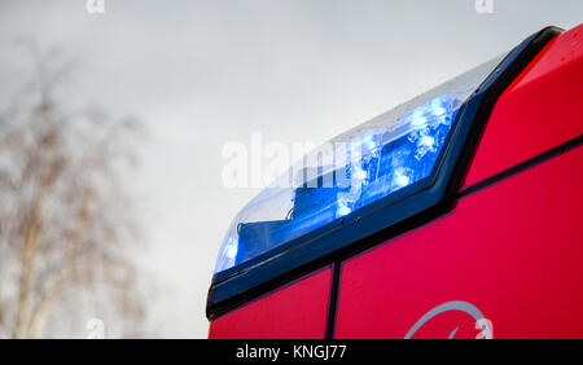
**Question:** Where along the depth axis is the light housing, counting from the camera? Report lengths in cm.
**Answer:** 122 cm

